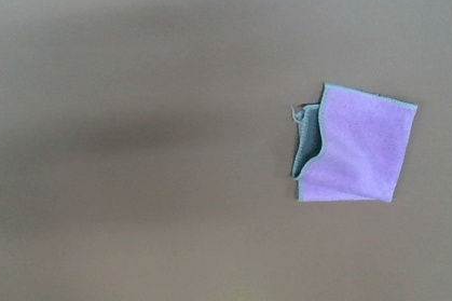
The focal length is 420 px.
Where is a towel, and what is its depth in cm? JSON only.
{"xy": [356, 145], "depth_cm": 49.1}
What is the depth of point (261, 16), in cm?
43.3
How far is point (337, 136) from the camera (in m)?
0.487
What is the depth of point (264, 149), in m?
0.502
